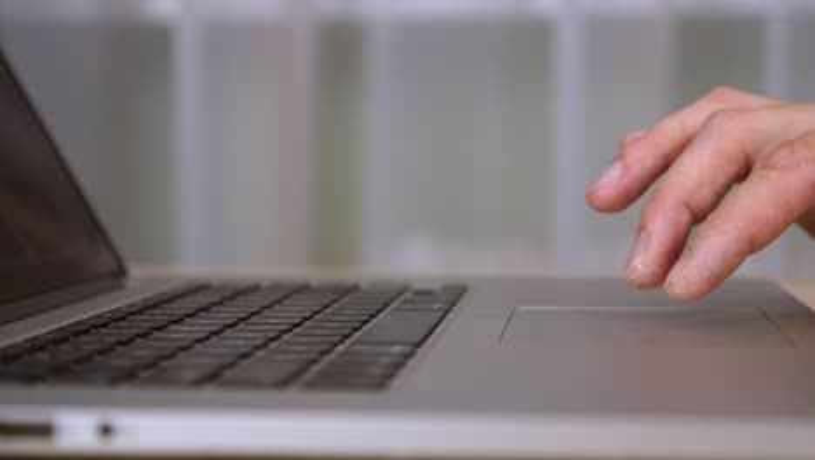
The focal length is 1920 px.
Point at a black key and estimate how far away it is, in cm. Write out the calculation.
Location: (401, 326)
Edge pixels: (354, 340), (443, 317)
Size in the image = √((443 − 354)² + (340 − 317)²) = 92 px
Actual size ≈ 2.5 cm
Depth = focal length × actual size ÷ size in the image = 1920 × 2.5 ÷ 92 = 52.2 cm
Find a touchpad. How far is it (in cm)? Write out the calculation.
Location: (639, 328)
Edge pixels: (507, 324), (789, 342)
Size in the image = √((789 − 507)² + (342 − 324)²) = 283 px
Actual size ≈ 7.9 cm
Depth = focal length × actual size ÷ size in the image = 1920 × 7.9 ÷ 283 = 53.6 cm
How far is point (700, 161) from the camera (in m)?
0.58
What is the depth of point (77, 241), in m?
0.68
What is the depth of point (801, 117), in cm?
60.5
